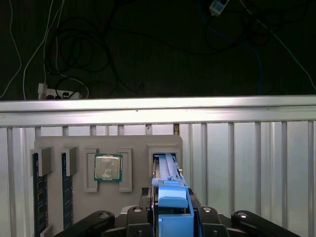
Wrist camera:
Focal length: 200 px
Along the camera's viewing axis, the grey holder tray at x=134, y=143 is 27cm out.
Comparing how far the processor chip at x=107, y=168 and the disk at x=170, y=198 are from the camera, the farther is the processor chip.
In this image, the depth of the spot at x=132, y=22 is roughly 110cm.
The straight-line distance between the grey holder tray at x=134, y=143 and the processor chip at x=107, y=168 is 5cm.
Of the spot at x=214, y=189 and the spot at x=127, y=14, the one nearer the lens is the spot at x=214, y=189.
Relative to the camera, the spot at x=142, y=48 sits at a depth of 110cm.
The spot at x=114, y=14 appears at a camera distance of 109cm.
